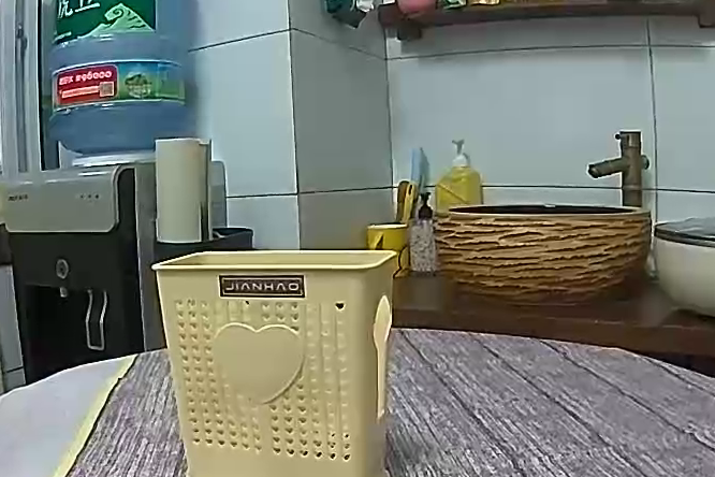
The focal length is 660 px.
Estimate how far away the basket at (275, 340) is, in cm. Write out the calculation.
Physical size ≈ 13.5 cm
Edges: (173, 375), (385, 382)
Apparent size = √((385 − 173)² + (382 − 375)²) = 212 px
Depth = focal length × physical size / apparent size = 660 × 13.5 / 212 = 42.0 cm
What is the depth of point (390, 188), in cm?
145.6
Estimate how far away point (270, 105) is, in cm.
113.4
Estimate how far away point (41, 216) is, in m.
1.073
